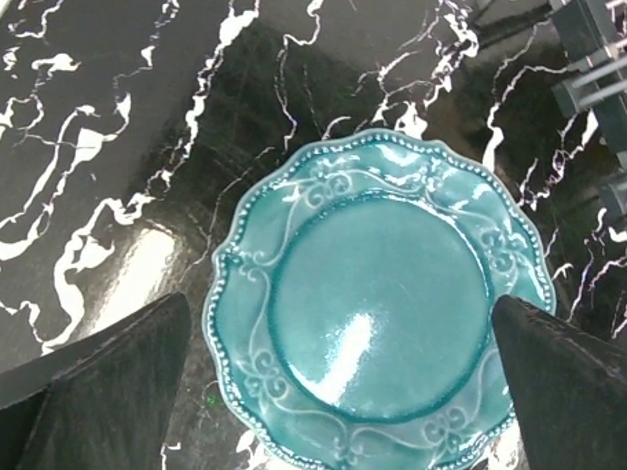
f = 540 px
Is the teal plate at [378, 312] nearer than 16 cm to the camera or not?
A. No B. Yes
A
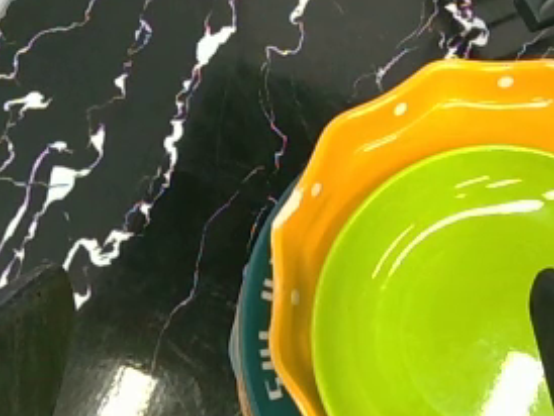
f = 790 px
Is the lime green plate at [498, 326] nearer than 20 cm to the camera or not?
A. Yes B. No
B
